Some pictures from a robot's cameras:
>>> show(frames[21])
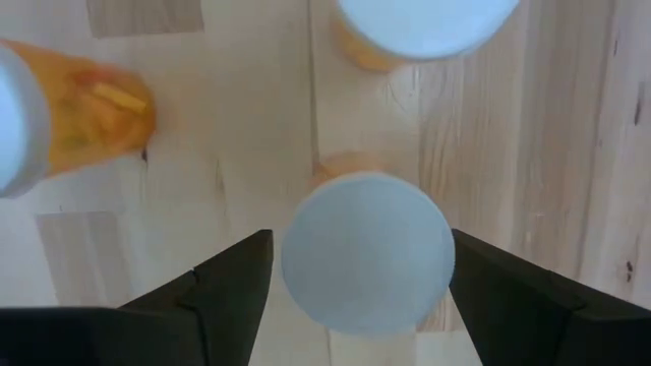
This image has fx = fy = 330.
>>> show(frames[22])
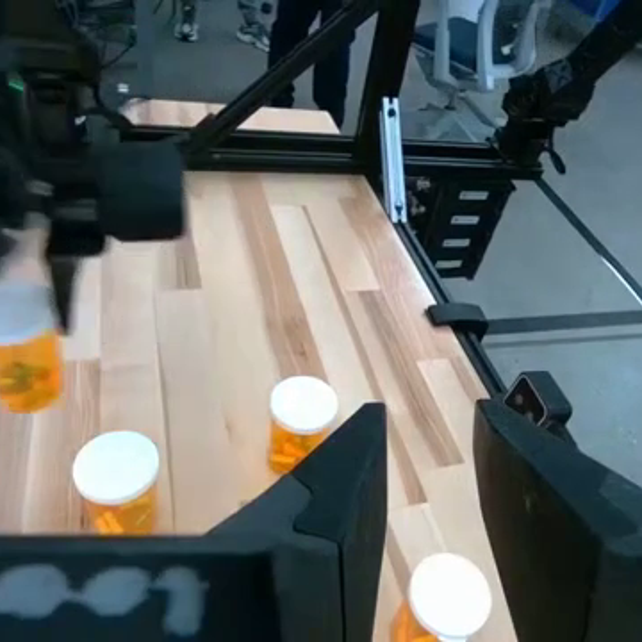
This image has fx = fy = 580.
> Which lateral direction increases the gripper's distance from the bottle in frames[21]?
right
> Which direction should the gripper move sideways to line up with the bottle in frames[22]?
right
